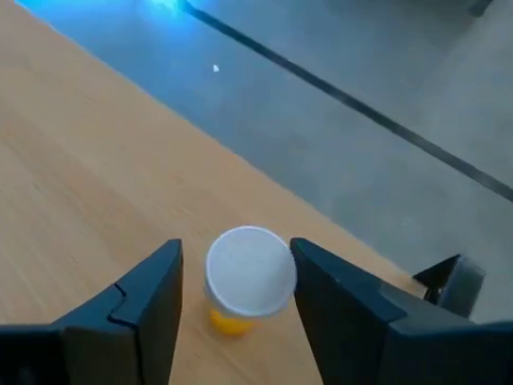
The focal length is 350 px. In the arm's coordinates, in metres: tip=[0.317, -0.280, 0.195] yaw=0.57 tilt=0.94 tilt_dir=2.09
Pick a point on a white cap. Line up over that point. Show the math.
White cap: pixel (250, 282)
Where the gripper would land: (243, 252)
Error right in the picture ≈ -0.001 m
Error up in the picture ≈ -0.014 m
Picture right, in the arm's axes = (cos(yaw), sin(yaw)) = (cos(0.57), sin(0.57)) = (0.842, 0.540)
Picture up, in the arm's axes = (-sin(yaw), cos(yaw)) = (-0.540, 0.842)
Move = error right × picture right + error up × picture up = -0.001 × (0.842, 0.540) + (-0.014) × (-0.540, 0.842) = (0.007, -0.012) m
Target = tip + move = (0.317, -0.280) + (0.007, -0.012) = (0.324, -0.292) m
Distance to move = √(0.007² + (-0.012)²) = 0.014 m
Already lined up (within 0.02 m)? 0.014 < 0.02, so yes
